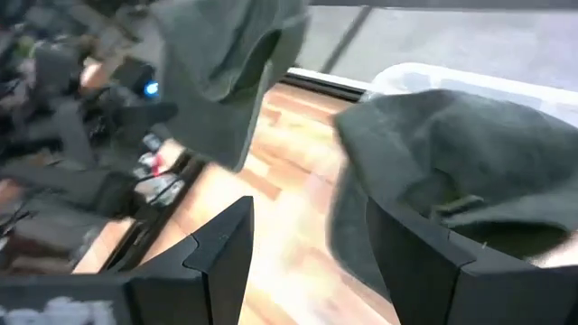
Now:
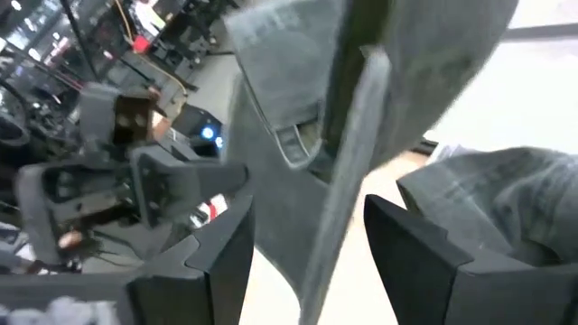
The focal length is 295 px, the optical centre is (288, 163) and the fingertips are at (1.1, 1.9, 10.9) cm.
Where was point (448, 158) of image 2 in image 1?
[377, 100]
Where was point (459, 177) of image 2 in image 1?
[384, 115]
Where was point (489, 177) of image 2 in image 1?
[411, 115]
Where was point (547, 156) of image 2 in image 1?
[460, 96]
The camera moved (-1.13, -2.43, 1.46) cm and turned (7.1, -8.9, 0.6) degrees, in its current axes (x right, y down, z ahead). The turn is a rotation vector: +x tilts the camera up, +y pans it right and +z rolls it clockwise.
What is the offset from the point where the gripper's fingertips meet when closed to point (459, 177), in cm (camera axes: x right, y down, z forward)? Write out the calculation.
Match in image 1: (384, 115)
Lens distortion: small
With the camera's turn undone = (384, 115) rotated by (-7.1, 8.9, -0.6) degrees = (436, 149)
Parallax in y = 149 - 177 = -28 px
Pixels from centre = 149 - 163 = -14 px
Depth = (focal length * move down - pixels from centre * move ahead) / parallax = (295 * (-2.43) - (-14) * 1.46) / (-28) = (-716.85 - (-20.44)) / (-28) = -696.41 / (-28) = 24.9 cm
Right of the camera: about 14.6 cm
Down from the camera: about 1.2 cm
Offset = (right, down, depth) - fingertips = (14.6, 1.2, 24.9) - (1.1, 1.9, 10.9) = (13.5, -0.7, 14.0) cm
Between the fingers? no
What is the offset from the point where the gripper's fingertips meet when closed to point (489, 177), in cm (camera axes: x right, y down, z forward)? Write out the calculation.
Match in image 1: (411, 115)
Lens distortion: small
With the camera's turn undone = (411, 115) rotated by (-7.1, 8.9, -0.6) degrees = (467, 148)
Parallax in y = 148 - 177 = -29 px
Pixels from centre = 148 - 163 = -15 px
Depth = (focal length * move down - pixels from centre * move ahead) / parallax = (295 * (-2.43) - (-15) * 1.46) / (-29) = (-716.85 - (-21.9)) / (-29) = -694.95 / (-29) = 24.0 cm
Right of the camera: about 16.6 cm
Down from the camera: about 1.2 cm
Offset = (right, down, depth) - fingertips = (16.6, 1.2, 24.0) - (1.1, 1.9, 10.9) = (15.5, -0.7, 13.1) cm
Between the fingers? no
